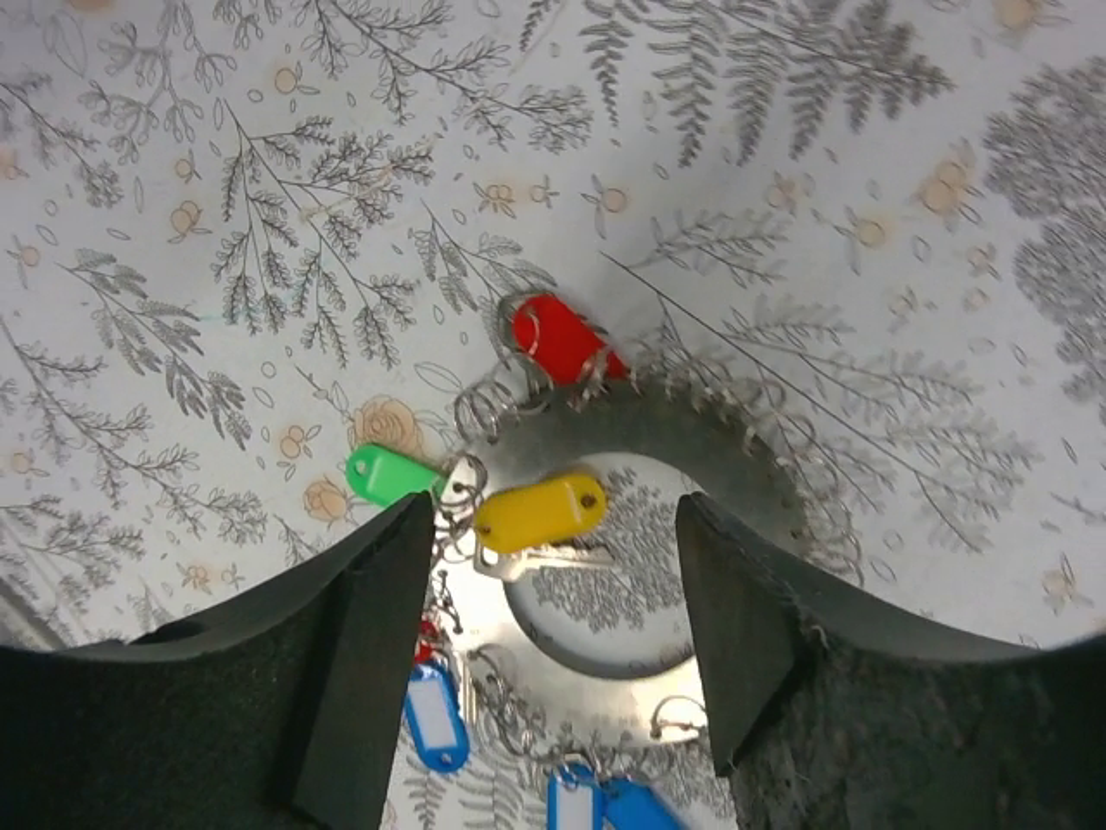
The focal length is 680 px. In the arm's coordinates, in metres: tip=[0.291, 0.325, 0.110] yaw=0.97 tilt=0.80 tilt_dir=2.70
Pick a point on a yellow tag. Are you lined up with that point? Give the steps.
Yellow tag: pixel (541, 512)
Spot straight below the gripper: (604, 449)
Gap right in the picture ≈ -0.021 m
Gap up in the picture ≈ -0.022 m
Picture right, in the arm's axes = (cos(yaw), sin(yaw)) = (cos(0.97), sin(0.97)) = (0.565, 0.825)
Picture up, in the arm's axes = (-sin(yaw), cos(yaw)) = (-0.825, 0.565)
Move = gap right * picture right + gap up * picture up = -0.021 * (0.565, 0.825) + (-0.022) * (-0.825, 0.565) = (0.006, -0.030) m
New position = tip + move = (0.291, 0.325) + (0.006, -0.030) = (0.297, 0.295) m
Length of the move = sqrt(0.006^2 + (-0.030)^2) = 0.031 m
Lined up (within 0.02 m)? 0.031 >= 0.02, so no
